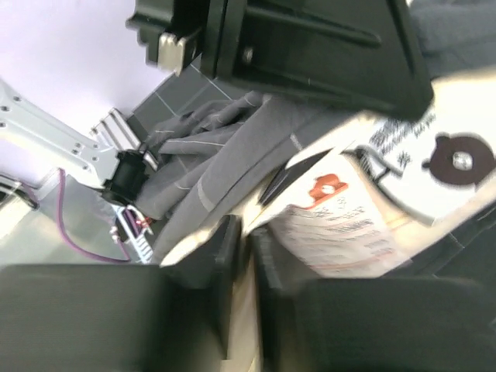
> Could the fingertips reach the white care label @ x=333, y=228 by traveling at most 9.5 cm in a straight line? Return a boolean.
True
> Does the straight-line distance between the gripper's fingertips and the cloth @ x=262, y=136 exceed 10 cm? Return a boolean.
False
